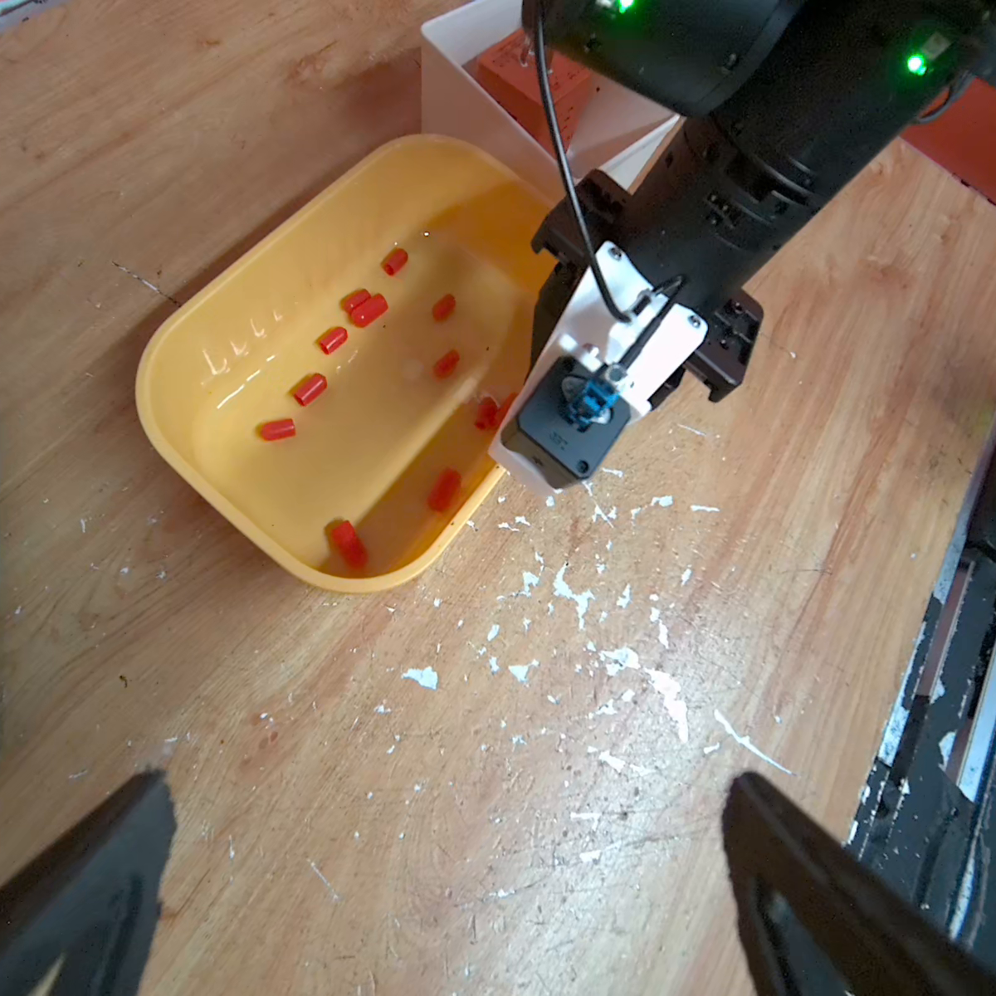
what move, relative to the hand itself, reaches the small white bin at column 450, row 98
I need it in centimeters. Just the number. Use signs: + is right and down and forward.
[0.9, -13.6, 38.5]
